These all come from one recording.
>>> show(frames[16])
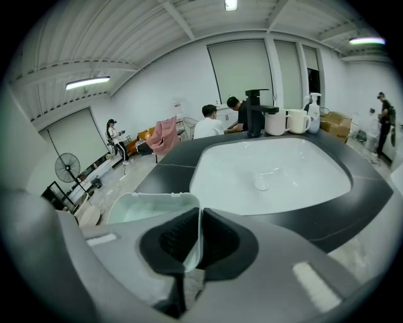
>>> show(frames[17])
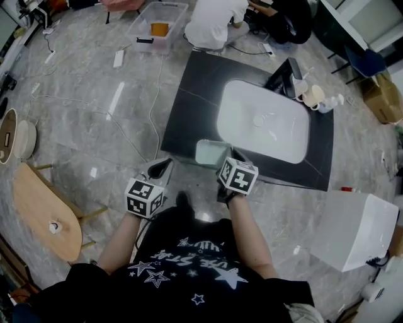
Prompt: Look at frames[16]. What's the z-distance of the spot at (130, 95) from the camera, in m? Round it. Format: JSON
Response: {"value_m": 2.5}

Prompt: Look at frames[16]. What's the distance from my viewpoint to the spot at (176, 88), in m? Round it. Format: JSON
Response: {"value_m": 2.3}

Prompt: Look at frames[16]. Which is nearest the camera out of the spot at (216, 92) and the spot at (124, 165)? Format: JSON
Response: {"value": "spot at (216, 92)"}

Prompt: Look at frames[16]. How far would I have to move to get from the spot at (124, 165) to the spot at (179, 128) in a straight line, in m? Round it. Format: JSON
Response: {"value_m": 2.2}

